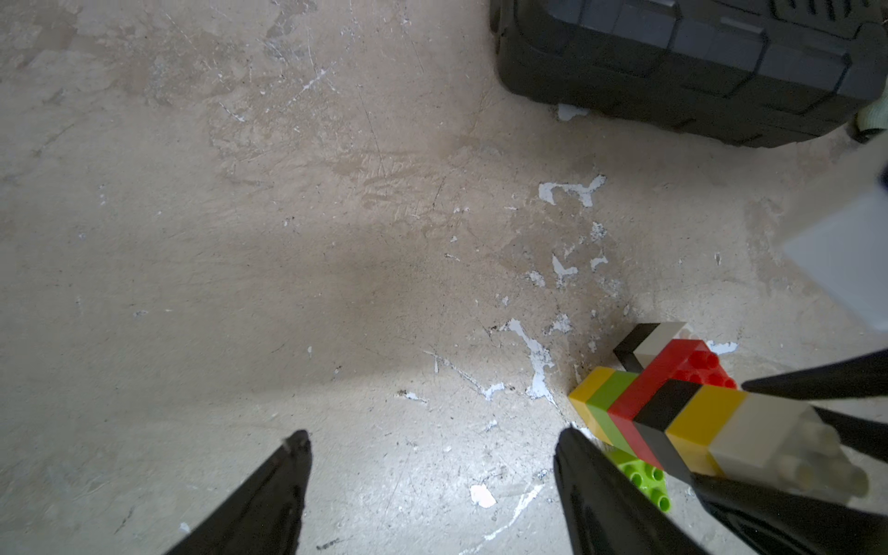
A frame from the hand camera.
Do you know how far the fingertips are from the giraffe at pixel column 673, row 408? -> 0.122 meters
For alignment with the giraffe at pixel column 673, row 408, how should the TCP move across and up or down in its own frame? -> right 0.110 meters / down 0.032 meters
